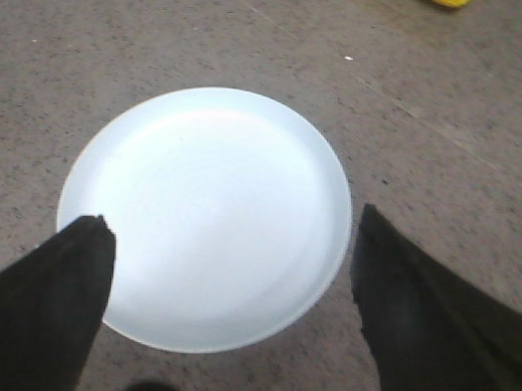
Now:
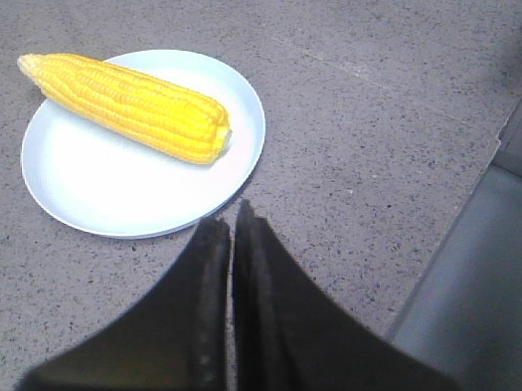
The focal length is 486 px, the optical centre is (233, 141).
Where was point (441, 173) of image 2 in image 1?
out of view
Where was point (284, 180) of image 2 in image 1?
hidden
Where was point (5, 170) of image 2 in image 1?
[39, 225]
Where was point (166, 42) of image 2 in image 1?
[232, 68]
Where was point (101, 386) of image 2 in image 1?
on the gripper
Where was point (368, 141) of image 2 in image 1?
[474, 246]
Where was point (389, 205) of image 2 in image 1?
hidden
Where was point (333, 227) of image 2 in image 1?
hidden
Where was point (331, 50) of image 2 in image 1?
[431, 106]
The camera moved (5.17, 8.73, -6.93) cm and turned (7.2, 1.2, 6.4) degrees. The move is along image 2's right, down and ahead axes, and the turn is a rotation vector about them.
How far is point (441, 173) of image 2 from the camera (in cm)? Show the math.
Match in image 1: out of view, so can't triangulate
Depth by eye ≈ 35.0 cm
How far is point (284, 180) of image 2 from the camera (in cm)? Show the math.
Match in image 1: hidden, so can't triangulate
Depth by eye ≈ 35.6 cm
